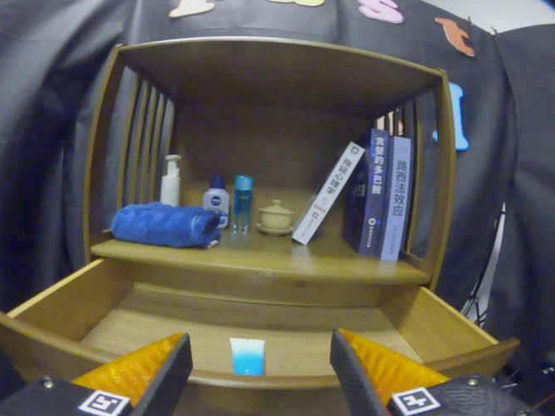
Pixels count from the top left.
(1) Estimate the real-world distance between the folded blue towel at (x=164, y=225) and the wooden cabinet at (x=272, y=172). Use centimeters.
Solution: Roughly 38.0 cm
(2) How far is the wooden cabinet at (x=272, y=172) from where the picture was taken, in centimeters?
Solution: Roughly 72.4 cm
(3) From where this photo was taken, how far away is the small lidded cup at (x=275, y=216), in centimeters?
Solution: Roughly 63.5 cm
